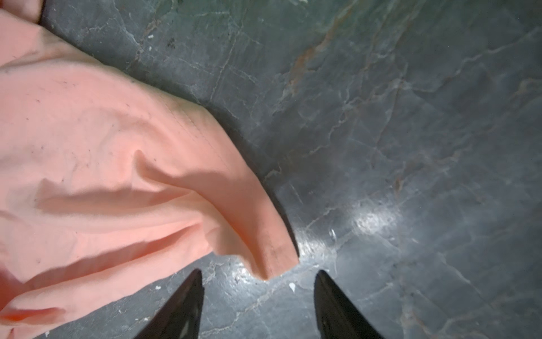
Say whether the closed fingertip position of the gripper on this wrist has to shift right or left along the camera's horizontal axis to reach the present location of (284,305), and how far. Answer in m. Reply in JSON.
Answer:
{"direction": "right", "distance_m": 0.020}

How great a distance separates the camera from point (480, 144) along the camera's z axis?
98mm

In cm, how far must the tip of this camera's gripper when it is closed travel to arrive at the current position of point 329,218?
5.9

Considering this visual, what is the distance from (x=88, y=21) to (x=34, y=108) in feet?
0.275

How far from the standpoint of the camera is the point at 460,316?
0.113 meters

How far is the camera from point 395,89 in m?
0.103

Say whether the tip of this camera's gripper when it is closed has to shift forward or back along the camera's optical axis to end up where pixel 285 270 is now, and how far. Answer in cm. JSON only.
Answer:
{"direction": "forward", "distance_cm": 3.8}

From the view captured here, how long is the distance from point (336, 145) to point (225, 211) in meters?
0.085

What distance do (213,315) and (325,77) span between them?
0.189 metres

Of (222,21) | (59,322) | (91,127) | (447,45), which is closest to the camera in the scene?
(447,45)

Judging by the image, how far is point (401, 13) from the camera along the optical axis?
9.7 cm

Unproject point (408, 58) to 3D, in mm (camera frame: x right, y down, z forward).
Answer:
(78, -55, 100)

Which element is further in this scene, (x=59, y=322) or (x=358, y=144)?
(x=59, y=322)

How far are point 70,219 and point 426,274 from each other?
0.862ft

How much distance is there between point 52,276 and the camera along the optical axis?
0.199m

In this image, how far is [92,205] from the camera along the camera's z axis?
0.528 feet

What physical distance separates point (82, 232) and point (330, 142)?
0.225 meters

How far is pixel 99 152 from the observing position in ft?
0.508

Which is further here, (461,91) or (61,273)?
(61,273)

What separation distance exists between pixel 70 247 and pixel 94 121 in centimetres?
12.5

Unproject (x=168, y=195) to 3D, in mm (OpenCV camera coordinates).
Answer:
(-68, 18, 141)

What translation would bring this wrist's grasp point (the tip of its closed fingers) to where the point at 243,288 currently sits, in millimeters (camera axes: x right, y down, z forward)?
(-12, 36, 54)

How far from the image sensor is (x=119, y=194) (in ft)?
0.510

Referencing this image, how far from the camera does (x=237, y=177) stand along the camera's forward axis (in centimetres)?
13.0

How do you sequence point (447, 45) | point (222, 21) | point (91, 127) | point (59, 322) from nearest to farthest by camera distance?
point (447, 45)
point (222, 21)
point (91, 127)
point (59, 322)

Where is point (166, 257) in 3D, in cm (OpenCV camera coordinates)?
(-7.4, 6.6, 15.2)

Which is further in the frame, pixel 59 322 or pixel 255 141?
pixel 59 322
